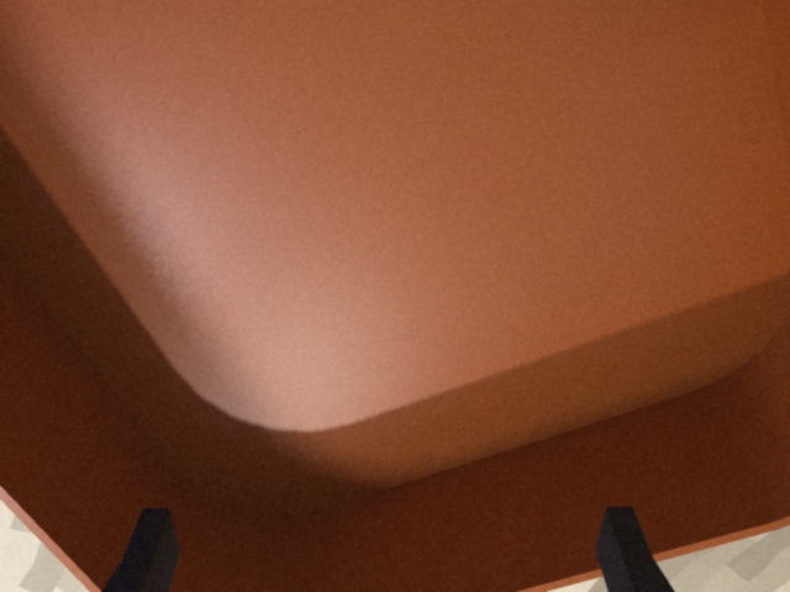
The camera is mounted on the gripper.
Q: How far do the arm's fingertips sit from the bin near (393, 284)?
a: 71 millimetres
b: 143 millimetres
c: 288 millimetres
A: b
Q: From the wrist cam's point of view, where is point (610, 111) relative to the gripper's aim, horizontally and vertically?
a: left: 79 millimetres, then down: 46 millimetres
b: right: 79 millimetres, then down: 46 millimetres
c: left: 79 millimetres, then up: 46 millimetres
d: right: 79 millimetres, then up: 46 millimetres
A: d
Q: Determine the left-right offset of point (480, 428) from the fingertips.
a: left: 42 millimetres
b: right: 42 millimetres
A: b
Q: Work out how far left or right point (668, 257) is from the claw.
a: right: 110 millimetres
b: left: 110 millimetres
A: a
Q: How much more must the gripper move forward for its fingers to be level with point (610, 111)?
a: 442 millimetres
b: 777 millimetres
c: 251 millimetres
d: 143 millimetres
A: d
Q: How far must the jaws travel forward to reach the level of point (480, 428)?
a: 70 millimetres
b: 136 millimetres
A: b
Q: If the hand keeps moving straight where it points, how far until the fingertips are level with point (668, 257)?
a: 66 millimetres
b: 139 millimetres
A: b
